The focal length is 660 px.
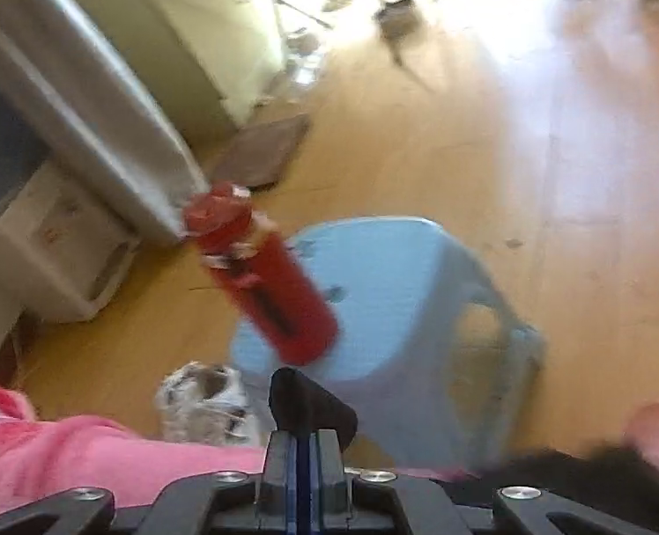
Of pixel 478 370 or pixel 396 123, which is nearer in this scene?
pixel 478 370

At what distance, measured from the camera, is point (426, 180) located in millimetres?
1269

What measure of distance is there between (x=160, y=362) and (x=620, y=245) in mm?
883

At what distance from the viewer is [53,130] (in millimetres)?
1342

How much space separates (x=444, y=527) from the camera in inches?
3.05

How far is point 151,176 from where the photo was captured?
59.34 inches

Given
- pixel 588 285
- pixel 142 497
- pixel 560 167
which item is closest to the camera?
pixel 142 497

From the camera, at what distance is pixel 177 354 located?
127.7 centimetres

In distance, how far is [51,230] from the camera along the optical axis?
4.783 feet

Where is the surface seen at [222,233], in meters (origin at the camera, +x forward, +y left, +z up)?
(0.587, 0.096, 0.031)

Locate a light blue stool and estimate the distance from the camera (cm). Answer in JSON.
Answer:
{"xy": [398, 303], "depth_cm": 68.7}

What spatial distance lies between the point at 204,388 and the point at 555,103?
33.90 inches

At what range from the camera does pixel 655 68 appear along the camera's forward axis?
116.1cm

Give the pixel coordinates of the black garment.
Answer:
[310, 408]

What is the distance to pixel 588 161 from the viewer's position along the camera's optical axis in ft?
3.569

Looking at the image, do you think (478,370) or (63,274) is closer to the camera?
(478,370)

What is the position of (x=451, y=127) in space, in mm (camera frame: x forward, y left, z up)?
(1356, -257, 296)

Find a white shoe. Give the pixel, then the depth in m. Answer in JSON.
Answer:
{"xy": [204, 399], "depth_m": 1.031}

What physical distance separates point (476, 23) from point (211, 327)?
1.048m

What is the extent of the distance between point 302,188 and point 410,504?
1.400 meters
